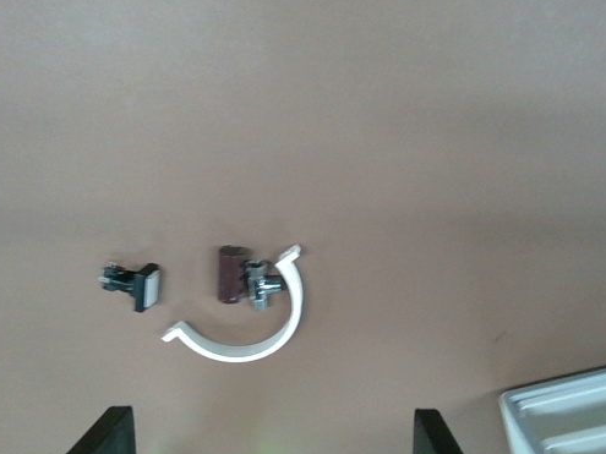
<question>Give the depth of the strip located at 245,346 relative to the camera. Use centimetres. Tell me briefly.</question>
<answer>Looks like 58.1 cm.</answer>
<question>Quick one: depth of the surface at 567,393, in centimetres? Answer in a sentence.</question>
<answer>The depth is 56.1 cm.</answer>
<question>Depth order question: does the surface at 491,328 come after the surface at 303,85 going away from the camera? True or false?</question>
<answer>True.</answer>
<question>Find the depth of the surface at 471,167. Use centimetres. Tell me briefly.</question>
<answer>Roughly 50.0 cm from the viewpoint.</answer>
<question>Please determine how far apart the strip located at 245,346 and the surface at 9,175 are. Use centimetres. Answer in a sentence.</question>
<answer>I get 33.0 cm.</answer>
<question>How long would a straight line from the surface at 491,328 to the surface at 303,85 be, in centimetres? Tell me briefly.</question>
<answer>Somewhere around 35.7 cm.</answer>
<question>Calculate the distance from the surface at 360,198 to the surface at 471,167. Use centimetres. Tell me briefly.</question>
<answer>Around 12.0 cm.</answer>
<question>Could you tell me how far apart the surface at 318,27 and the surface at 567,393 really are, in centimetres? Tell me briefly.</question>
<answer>About 50.7 cm, straight-line.</answer>
